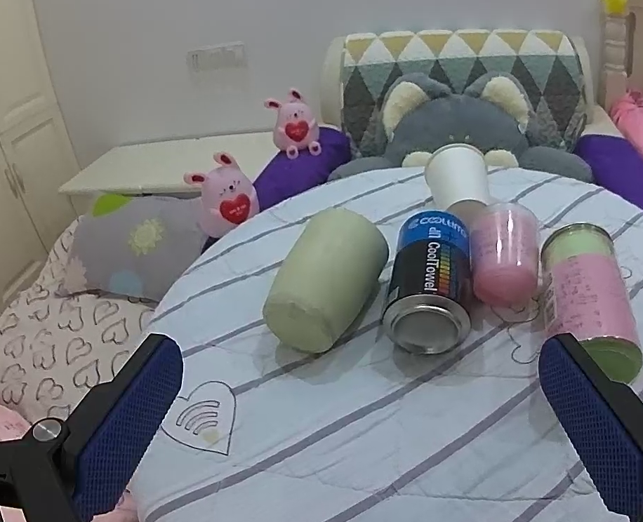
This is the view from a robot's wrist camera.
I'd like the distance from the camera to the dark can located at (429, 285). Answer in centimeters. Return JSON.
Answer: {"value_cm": 28.6}
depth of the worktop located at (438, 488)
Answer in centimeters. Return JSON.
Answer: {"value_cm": 22.4}
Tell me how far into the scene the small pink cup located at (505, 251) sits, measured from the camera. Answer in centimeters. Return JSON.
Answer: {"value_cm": 31.3}
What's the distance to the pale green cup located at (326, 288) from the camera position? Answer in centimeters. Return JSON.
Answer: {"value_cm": 31.2}
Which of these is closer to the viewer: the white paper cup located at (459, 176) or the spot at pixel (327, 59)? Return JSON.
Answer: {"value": "white paper cup located at (459, 176)"}
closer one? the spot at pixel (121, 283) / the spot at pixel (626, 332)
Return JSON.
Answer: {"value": "spot at pixel (626, 332)"}
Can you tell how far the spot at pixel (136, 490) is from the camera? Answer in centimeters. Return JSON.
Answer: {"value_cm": 25.0}
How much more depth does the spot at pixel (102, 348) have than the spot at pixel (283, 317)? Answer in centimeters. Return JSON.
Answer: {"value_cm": 65.2}
